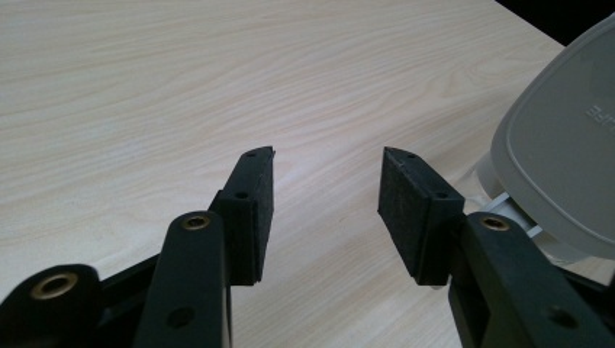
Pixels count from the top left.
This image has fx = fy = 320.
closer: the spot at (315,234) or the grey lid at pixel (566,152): The grey lid at pixel (566,152).
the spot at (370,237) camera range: 0.227 metres.
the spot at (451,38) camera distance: 0.421 metres.
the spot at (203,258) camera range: 0.063 metres.
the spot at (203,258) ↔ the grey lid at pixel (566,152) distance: 0.135 metres.
